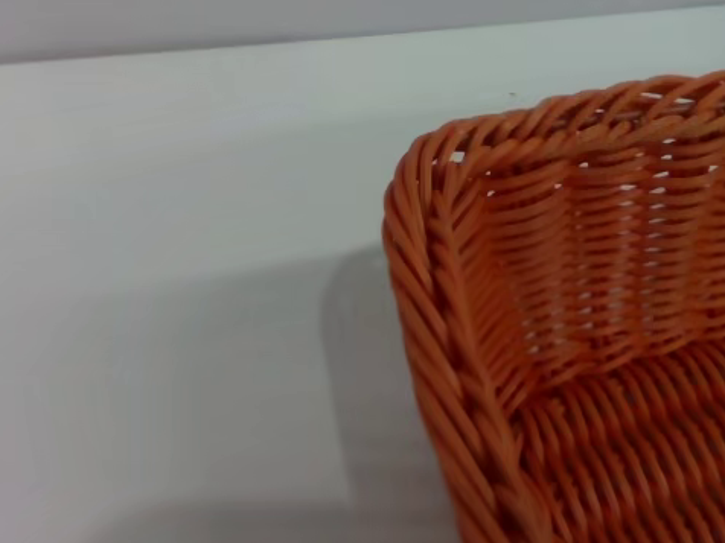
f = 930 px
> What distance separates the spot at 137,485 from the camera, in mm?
From where the picture was taken, the spot at 137,485 is about 246 mm away.
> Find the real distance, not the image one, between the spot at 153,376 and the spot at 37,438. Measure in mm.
distance from the spot at 153,376 to the spot at 37,438 is roughly 34 mm
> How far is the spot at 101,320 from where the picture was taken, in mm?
From the lens, the spot at 101,320 is about 276 mm away.
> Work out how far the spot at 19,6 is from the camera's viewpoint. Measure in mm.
Looking through the camera, the spot at 19,6 is about 328 mm away.
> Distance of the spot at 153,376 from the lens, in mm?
From the lens, the spot at 153,376 is about 266 mm away.
